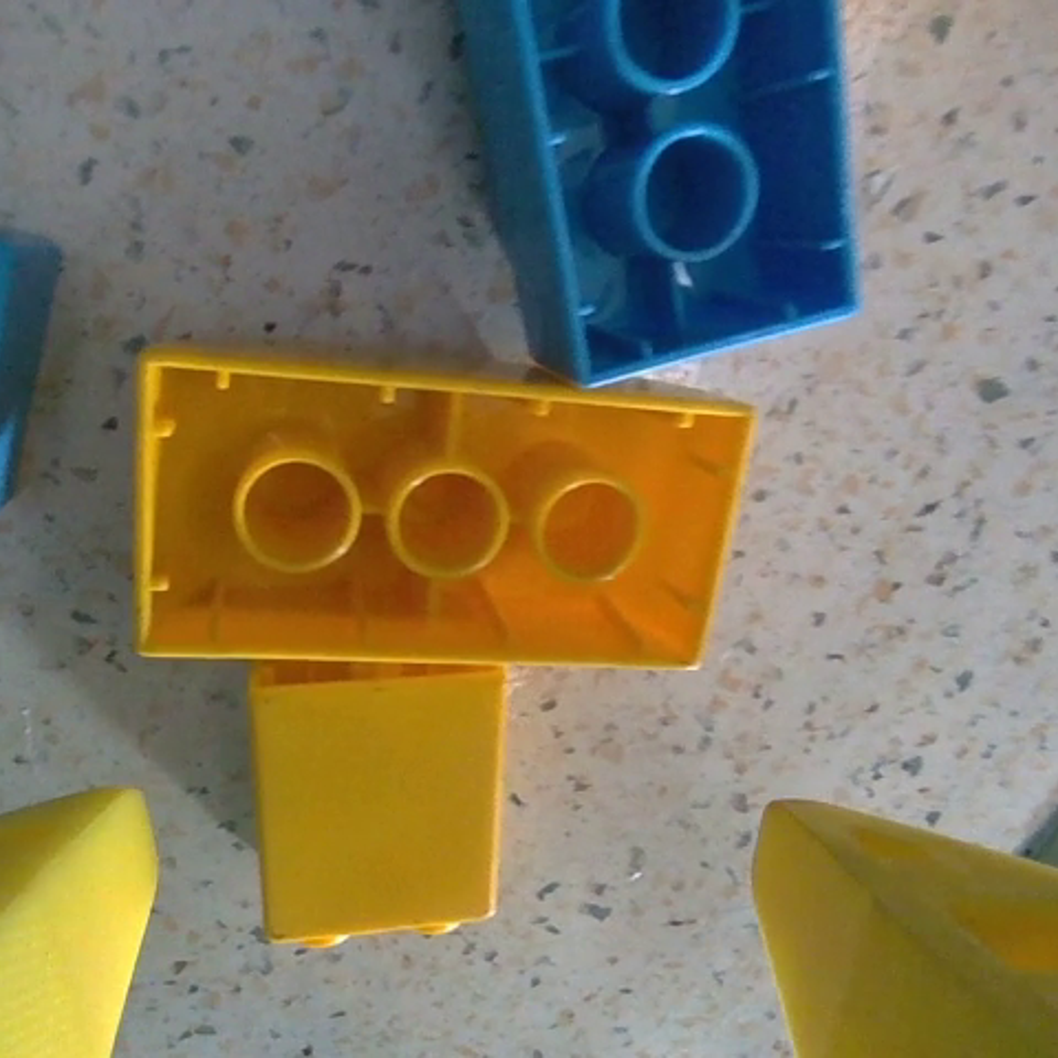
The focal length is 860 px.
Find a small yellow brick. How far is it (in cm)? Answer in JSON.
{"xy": [380, 794], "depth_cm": 10.8}
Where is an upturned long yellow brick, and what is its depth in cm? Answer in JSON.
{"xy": [441, 519], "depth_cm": 9.3}
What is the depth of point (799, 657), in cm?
13.2
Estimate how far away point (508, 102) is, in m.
0.09
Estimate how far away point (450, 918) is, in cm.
11.6
